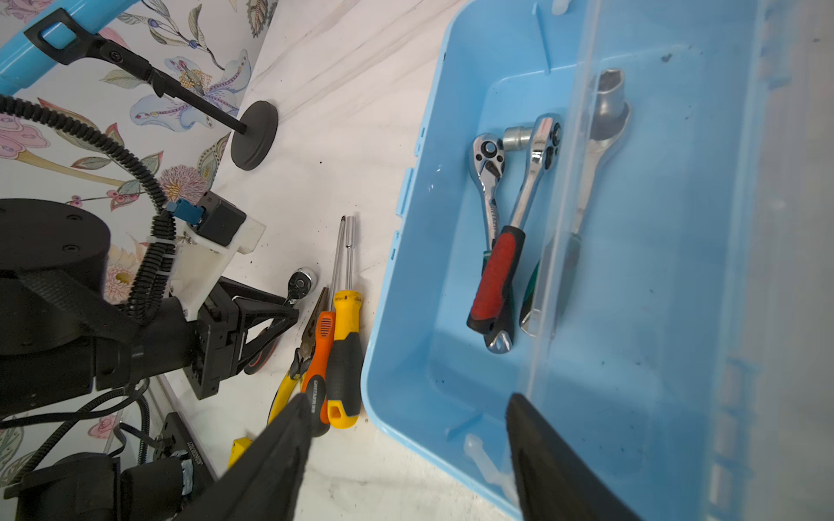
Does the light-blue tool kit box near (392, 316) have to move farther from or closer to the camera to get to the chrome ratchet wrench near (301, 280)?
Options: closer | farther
farther
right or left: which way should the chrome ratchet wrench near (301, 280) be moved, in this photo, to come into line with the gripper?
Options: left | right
right
